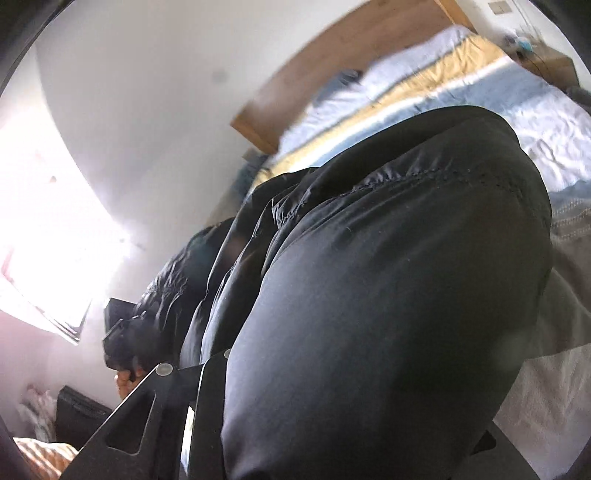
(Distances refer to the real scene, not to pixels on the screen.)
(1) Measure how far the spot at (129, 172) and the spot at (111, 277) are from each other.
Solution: about 0.83 m
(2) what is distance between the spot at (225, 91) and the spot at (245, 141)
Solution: about 0.49 m
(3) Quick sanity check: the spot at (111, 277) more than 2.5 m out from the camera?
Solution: nope
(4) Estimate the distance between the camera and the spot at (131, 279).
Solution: about 1.36 m
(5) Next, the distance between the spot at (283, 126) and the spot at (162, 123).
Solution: about 1.10 m
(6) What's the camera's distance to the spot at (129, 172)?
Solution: about 1.36 m
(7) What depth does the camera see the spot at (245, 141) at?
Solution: about 1.74 m
